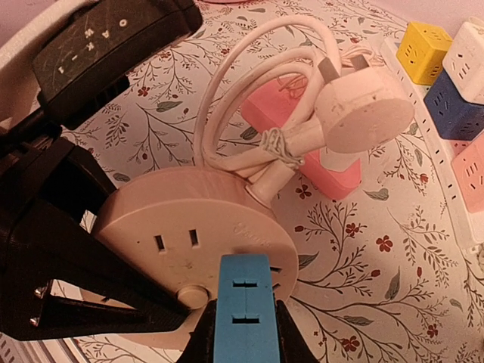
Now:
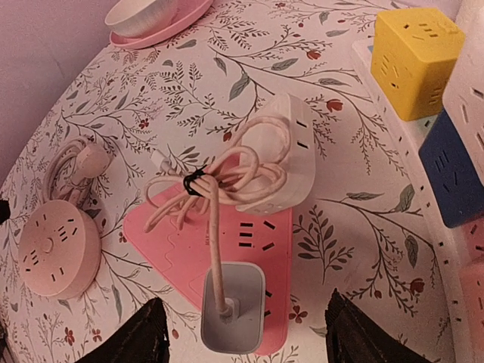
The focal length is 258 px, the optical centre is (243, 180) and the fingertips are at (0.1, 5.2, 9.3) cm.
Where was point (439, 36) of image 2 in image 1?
[441, 40]
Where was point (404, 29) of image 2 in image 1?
[423, 32]
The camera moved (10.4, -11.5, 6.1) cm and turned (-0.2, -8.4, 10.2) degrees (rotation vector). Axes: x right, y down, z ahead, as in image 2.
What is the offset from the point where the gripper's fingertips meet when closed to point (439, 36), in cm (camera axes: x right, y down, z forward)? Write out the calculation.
Same point in image 1: (441, 40)
Lens distortion: too large to triangulate
Depth by eye ~ 11.3 cm
Right of the camera ~ 12.5 cm
Down from the camera ~ -9.1 cm
From the fingertips = (right, down, depth) - fingertips = (12.5, -9.1, 11.3) - (0.1, 5.2, 9.3) = (12.4, -14.3, 2.0) cm
If I closed now, would that point be between the fingertips? no
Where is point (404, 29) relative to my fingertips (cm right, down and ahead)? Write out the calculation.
Same point in image 1: (423, 32)
Lens distortion: too large to triangulate
Depth by eye ~ 12.2 cm
Right of the camera ~ 10.2 cm
Down from the camera ~ -9.5 cm
From the fingertips = (right, down, depth) - fingertips = (10.2, -9.5, 12.2) - (0.1, 5.2, 9.3) = (10.1, -14.7, 2.9) cm
If I closed now, would that point be between the fingertips? no
